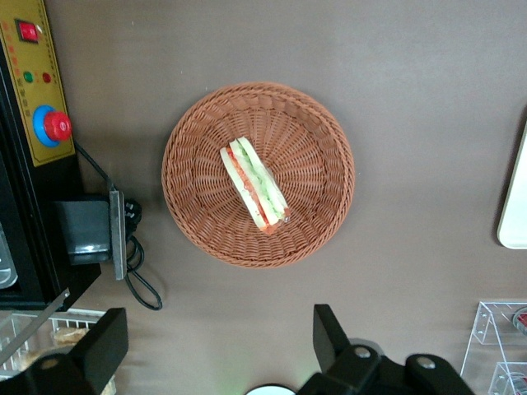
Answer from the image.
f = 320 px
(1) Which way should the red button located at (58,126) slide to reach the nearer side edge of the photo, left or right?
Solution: Left.
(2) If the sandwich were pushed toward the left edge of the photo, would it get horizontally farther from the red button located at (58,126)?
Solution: No.
